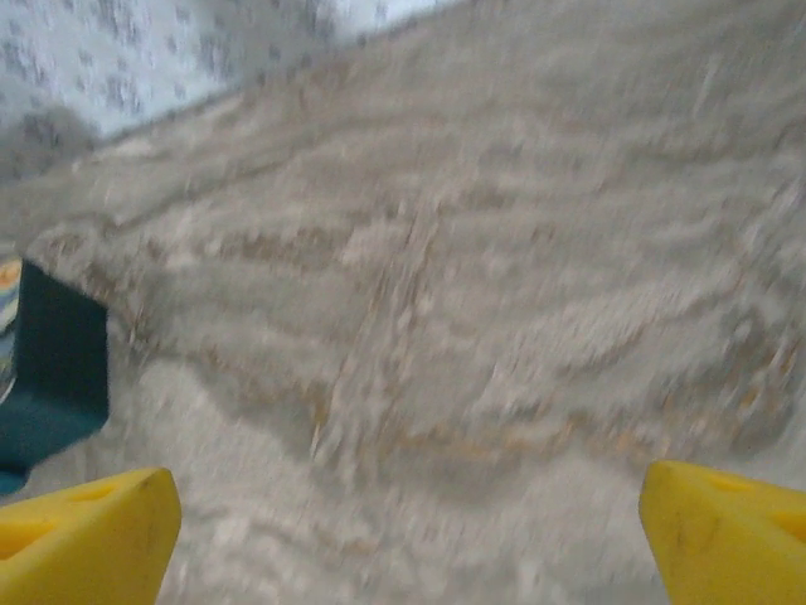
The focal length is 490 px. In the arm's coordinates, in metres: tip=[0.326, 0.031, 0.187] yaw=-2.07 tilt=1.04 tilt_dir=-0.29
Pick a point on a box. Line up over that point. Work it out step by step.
Box: at (51, 380)
Where the gripper would land: (527, 554)
Error right in the image ≈ -0.294 m
Error up in the image ≈ 0.107 m
Image right, in the arm's axes = (cos(yaw), sin(yaw)) = (cos(-2.07), sin(-2.07)) = (-0.479, -0.878)
Image up, in the arm's axes = (-sin(yaw), cos(yaw)) = (0.878, -0.479)
Move = error right × image right + error up × image up = -0.294 × (-0.479, -0.878) + 0.107 × (0.878, -0.479) = (0.235, 0.207) m
New position = tip + move = (0.326, 0.031) + (0.235, 0.207) = (0.561, 0.238) m
Distance to move = √(0.235² + 0.207²) = 0.313 m
Lined up to begin with (within 0.02 m)? 0.313 ≥ 0.02, so no
